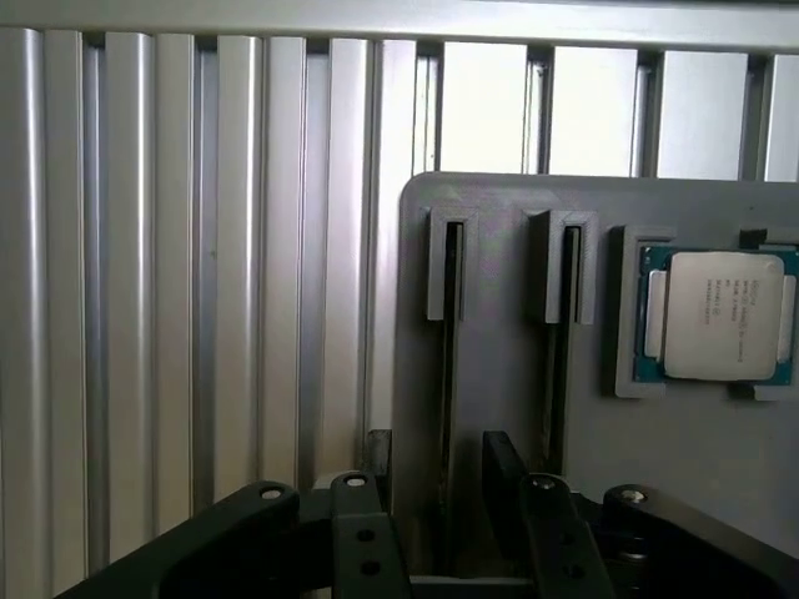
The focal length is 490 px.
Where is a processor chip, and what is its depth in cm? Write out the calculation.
Pixel: (719, 312)
Opposite edges: (714, 379), (719, 252)
Size in pixels = sqrt((719 - 714)^2 + (379 - 252)^2) = 127 px
True size ≈ 4.2 cm
Distance from the camera = focal length * true size / size in pixels = 490 * 4.2 / 127 = 16.2 cm
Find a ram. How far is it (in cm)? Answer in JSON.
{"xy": [448, 373], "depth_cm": 17.2}
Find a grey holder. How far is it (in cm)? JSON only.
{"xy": [498, 312], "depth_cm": 17.4}
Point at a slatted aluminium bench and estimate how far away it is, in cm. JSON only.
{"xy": [187, 312], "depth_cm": 18.2}
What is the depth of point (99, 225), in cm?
18.1
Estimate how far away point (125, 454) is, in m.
0.18
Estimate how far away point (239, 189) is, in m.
0.18
